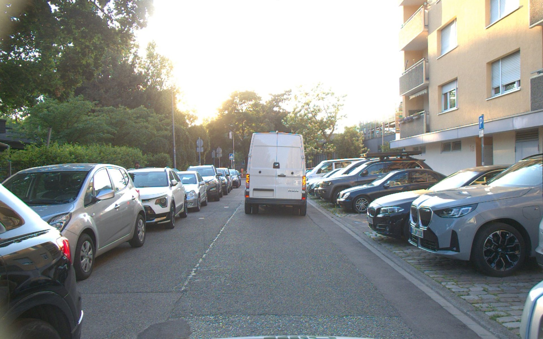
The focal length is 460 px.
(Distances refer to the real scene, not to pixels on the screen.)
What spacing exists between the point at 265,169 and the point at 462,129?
32.7 feet

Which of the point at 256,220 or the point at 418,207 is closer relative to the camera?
the point at 418,207

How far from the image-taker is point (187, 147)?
43.6m

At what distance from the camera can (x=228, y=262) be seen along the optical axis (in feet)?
23.9

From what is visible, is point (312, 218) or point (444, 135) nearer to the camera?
point (312, 218)

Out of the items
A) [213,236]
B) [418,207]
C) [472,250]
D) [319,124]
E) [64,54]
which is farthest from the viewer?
[319,124]

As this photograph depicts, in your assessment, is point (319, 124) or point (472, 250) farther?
point (319, 124)

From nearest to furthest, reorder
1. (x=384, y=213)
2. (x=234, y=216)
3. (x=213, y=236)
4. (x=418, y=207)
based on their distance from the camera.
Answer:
(x=418, y=207), (x=384, y=213), (x=213, y=236), (x=234, y=216)

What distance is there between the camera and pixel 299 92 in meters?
63.6

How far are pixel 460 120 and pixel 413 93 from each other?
7.51 m

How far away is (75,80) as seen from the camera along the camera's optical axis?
14959 millimetres

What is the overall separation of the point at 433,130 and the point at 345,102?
38.8 metres

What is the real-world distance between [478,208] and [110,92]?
1718 inches

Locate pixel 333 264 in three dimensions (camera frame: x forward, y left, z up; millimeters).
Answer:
(7389, -923, -1510)

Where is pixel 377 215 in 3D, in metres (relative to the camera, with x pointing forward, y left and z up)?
(9.46, -2.11, -0.96)

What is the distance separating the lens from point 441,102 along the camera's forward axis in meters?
23.7

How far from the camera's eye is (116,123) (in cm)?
3228

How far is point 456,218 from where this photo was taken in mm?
6508

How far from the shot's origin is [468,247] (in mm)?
6405

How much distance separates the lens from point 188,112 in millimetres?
65548

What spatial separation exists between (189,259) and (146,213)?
219cm

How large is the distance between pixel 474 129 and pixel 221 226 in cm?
1170

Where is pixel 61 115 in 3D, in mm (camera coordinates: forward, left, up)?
(25367, 11904, 2707)
